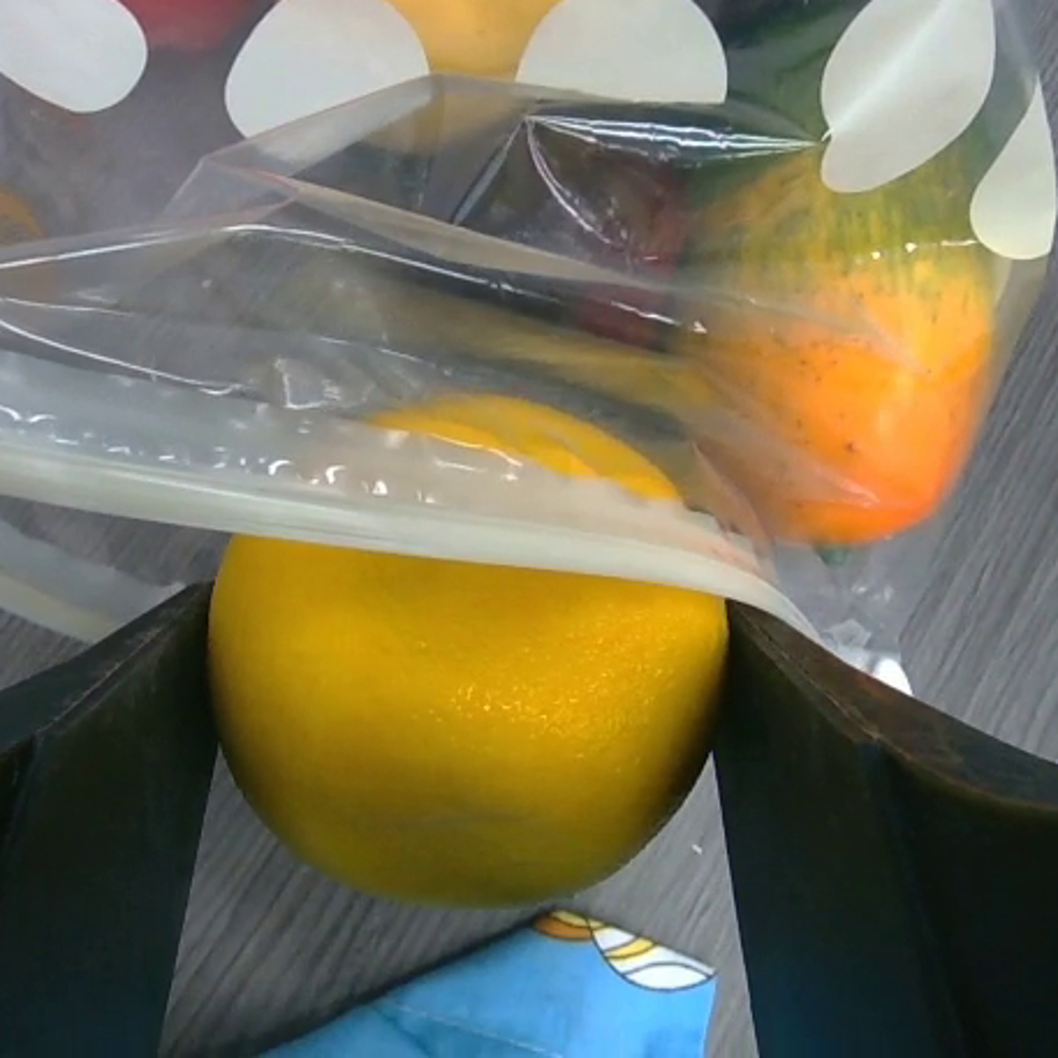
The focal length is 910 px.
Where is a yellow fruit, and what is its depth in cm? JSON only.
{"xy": [471, 732], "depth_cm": 10.7}
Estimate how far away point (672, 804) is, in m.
0.118
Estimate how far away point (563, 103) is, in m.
0.138
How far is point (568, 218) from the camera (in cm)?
14.8
